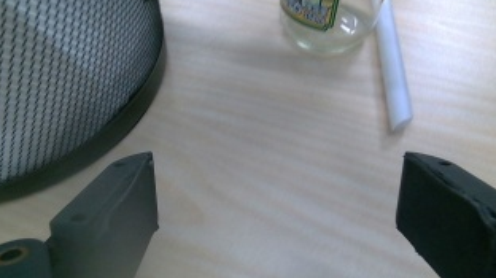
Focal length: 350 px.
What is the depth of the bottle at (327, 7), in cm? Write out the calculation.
Actual size ~ 5.7 cm
Endpoints: (282, 7), (379, 7)
Apparent size = 379 - 282 = 97 px
Depth = focal length * actual size / apparent size = 350 * 5.7 / 97 = 20.6 cm
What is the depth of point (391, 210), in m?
0.166
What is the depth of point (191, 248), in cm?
15.6
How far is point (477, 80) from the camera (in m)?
0.211
